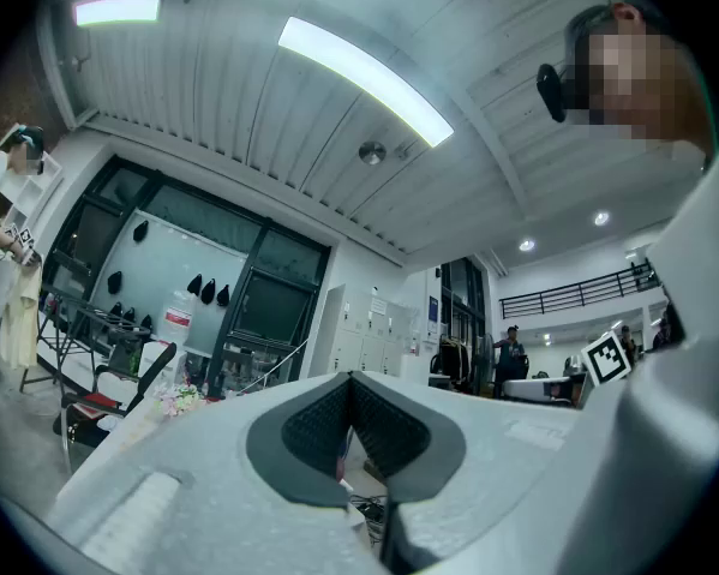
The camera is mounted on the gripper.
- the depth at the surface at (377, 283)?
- 2661 mm
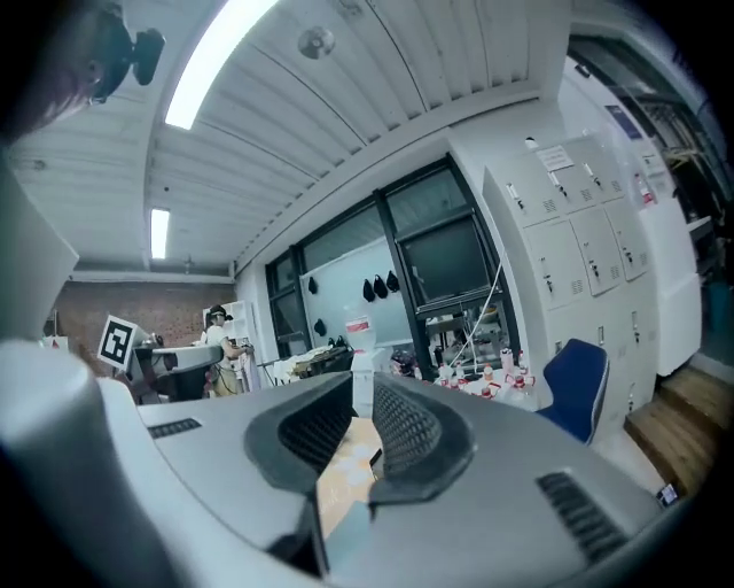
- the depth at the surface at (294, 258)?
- 2823 mm
